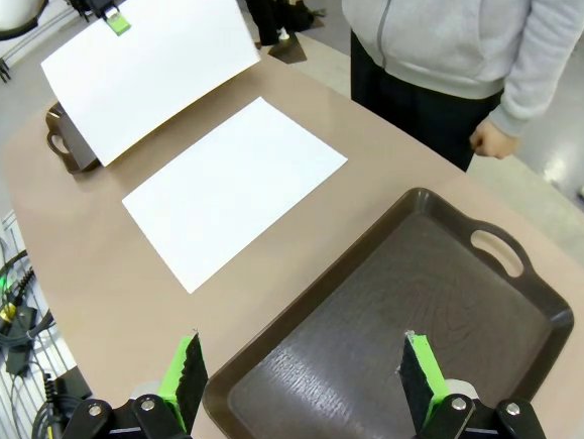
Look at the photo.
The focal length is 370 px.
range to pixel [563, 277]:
36.6 cm
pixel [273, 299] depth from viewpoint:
45.2 cm
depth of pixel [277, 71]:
68.3 cm
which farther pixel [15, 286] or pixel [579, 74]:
Pixel [579, 74]
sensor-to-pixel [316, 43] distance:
195.3 cm
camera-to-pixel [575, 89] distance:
152.9 cm
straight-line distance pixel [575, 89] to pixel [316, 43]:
152.9 cm
